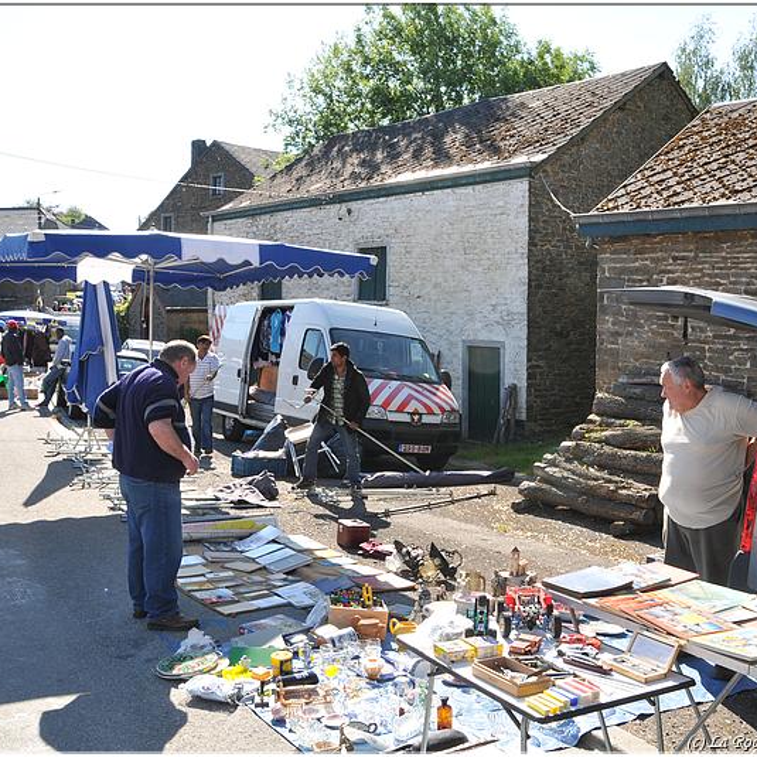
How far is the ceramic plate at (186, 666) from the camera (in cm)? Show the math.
Edge pixels: (155, 670), (224, 660)
Real size ≈ 41.9 cm
Size in pixels = √((224 - 155)² + (670 - 660)²) = 70 px
Focal length ≈ 900 px
Distance = focal length × real size / size in pixels = 900 × 41.9 / 70 = 538.7 cm
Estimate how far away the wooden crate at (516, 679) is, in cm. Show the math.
Edge pixels: (474, 661), (543, 690)
Real size ≈ 30.2 cm
Size in pixels = √((543 - 474)² + (690 - 661)²) = 75 px
Distance = focal length × real size / size in pixels = 900 × 30.2 / 75 = 362.4 cm
